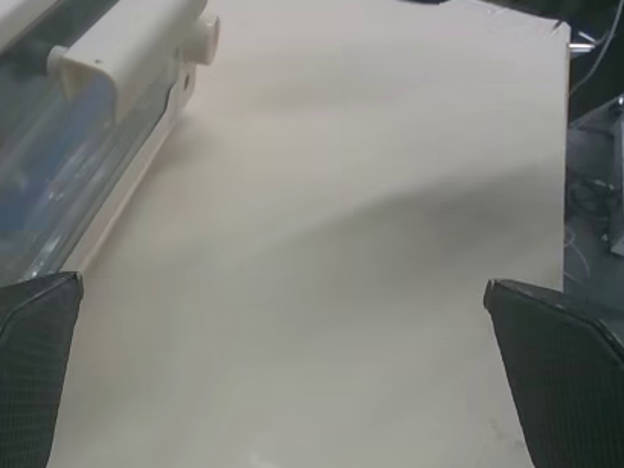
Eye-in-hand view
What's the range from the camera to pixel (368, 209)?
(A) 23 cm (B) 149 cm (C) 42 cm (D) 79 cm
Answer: C
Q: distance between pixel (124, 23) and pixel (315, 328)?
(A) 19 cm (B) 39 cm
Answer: A
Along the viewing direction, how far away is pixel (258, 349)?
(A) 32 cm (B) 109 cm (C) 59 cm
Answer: A
